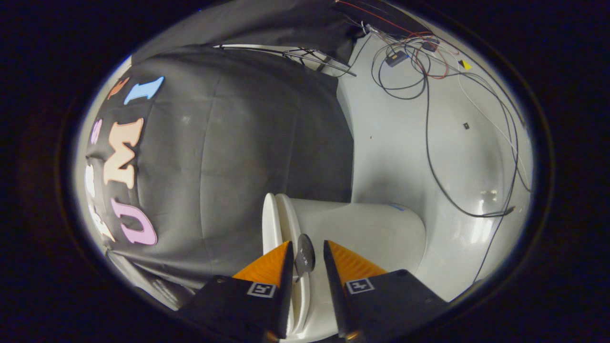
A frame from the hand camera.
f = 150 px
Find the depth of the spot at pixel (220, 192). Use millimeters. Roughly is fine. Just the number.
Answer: 487
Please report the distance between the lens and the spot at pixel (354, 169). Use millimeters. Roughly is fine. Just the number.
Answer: 628
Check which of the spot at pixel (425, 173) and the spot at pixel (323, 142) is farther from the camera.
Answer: spot at pixel (323, 142)
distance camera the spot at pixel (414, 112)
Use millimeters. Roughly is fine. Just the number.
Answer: 345
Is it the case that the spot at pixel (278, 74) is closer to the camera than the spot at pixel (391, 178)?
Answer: no
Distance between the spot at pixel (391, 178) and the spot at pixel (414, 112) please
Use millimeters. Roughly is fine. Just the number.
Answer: 257
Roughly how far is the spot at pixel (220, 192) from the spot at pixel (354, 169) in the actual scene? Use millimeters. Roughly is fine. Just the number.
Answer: 540
